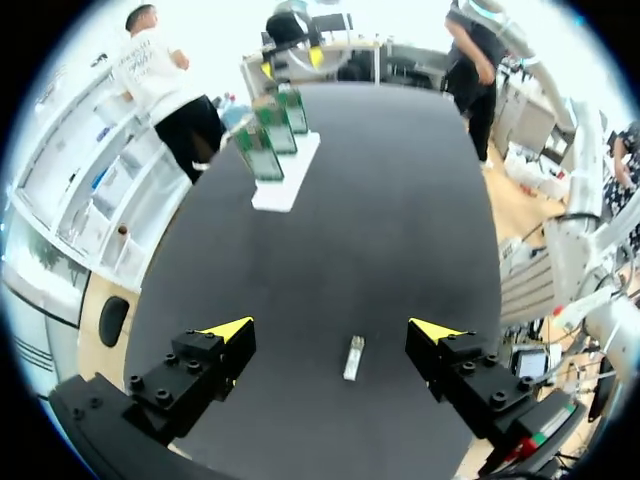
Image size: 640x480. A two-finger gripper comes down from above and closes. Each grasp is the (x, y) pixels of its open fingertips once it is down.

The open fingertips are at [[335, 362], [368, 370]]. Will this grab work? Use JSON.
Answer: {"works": true}

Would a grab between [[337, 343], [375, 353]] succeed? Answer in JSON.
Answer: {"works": true}

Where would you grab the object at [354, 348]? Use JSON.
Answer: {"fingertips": [[329, 356], [376, 371]]}

